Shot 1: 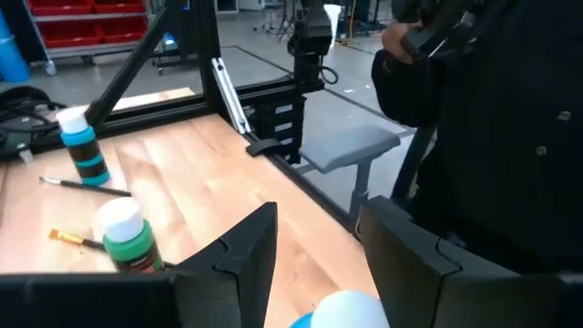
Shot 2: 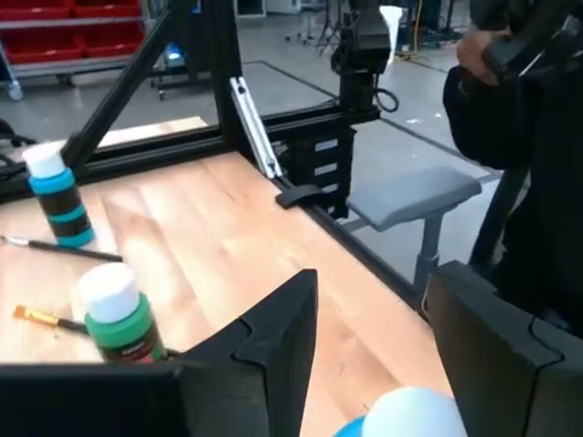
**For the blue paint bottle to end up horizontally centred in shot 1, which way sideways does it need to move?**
right

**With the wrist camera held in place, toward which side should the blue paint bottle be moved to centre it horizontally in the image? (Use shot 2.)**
right

